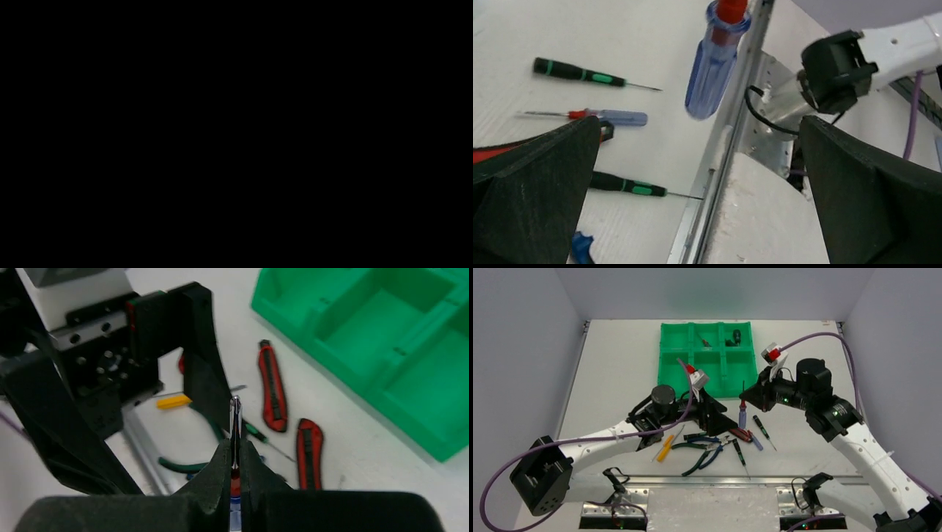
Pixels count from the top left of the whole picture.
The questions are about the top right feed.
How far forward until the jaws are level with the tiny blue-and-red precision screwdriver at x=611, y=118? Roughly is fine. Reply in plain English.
The forward offset of the tiny blue-and-red precision screwdriver at x=611, y=118 from the gripper's fingertips along the approach axis is 0.12 meters.

